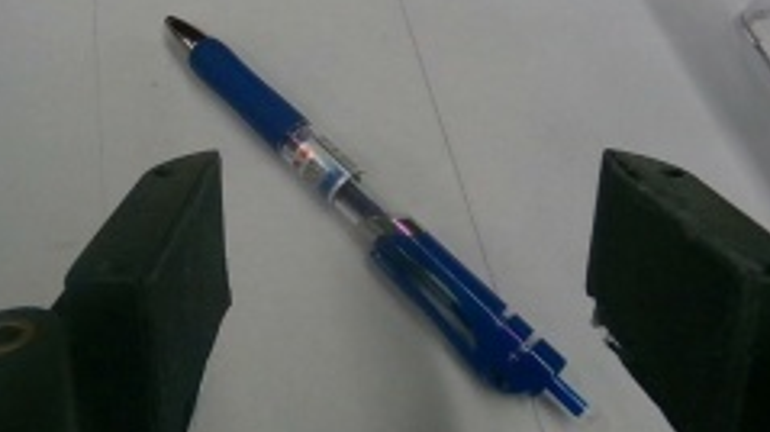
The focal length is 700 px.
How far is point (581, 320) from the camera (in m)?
0.168
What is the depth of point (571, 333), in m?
0.166
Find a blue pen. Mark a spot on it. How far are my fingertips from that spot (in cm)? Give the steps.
Where the fingertips would meet: at (402, 204), depth ≈ 11.2 cm
Blue pen: at (517, 362), depth ≈ 15.4 cm
Ahead = object depth - fingertip depth = 15.4 - 11.2 = 4.2 cm
Right of the fingertips ≈ 2.9 cm
Down from the fingertips ≈ 3.7 cm
Straight-line distance = √(ahead² + right² + down²) = √(4.2² + 2.9² + 3.7²) = 6.3 cm
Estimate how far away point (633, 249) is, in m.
0.089
